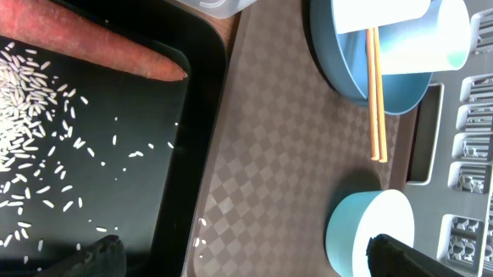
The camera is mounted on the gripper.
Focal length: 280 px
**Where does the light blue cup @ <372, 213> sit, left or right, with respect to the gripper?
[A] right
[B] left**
A

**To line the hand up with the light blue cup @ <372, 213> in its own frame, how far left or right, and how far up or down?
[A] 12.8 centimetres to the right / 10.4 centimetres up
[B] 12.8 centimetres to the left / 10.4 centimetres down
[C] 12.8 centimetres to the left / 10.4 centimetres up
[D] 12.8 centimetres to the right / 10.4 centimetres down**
D

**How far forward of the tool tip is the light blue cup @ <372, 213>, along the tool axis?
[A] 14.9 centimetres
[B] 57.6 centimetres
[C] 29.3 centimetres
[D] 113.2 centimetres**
A

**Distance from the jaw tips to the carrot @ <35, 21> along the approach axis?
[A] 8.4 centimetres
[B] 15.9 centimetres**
A

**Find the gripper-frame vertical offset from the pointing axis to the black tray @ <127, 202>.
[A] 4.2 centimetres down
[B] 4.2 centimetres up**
A

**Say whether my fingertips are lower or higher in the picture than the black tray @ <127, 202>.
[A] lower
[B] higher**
A

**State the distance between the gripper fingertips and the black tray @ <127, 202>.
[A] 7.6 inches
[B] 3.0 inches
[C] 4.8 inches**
C

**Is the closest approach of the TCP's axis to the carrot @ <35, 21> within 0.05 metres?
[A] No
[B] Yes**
A

